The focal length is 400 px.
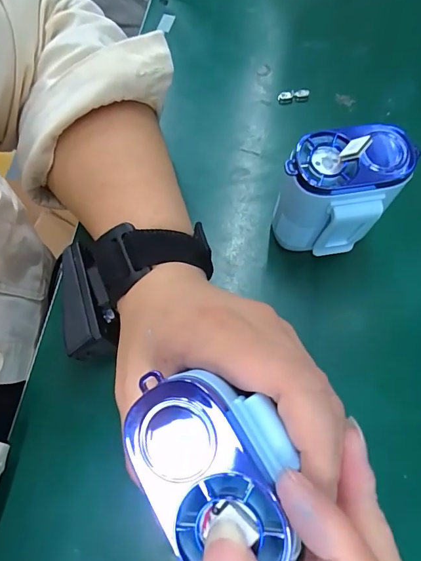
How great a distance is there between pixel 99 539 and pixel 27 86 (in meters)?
0.28

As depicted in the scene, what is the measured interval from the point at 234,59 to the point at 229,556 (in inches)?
14.34

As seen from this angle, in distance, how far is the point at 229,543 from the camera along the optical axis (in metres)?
0.11

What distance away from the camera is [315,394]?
0.12 m

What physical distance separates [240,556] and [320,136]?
198mm

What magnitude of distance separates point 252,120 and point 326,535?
299mm

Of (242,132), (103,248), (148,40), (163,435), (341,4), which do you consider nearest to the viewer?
(163,435)

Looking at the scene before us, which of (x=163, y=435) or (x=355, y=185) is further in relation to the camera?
(x=355, y=185)

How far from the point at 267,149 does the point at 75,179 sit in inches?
6.19

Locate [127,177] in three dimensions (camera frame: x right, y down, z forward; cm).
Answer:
(-4.7, -5.8, 22.8)

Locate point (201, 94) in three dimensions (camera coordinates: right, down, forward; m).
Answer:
(-0.007, -0.155, 0.337)

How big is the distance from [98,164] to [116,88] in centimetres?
4.4

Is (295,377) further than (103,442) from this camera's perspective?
No

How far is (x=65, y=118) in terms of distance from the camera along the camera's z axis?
23.3 cm

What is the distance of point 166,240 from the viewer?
21.4cm

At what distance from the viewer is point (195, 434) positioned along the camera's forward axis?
12.4cm

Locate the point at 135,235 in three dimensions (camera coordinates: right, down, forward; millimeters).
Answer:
(-39, -23, 205)

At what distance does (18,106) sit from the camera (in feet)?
0.85

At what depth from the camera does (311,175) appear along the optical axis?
21.7cm

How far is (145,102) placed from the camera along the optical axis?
0.851 feet

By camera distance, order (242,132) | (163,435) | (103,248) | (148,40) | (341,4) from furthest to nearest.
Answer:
(341,4)
(242,132)
(148,40)
(103,248)
(163,435)

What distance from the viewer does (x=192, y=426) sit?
124 millimetres
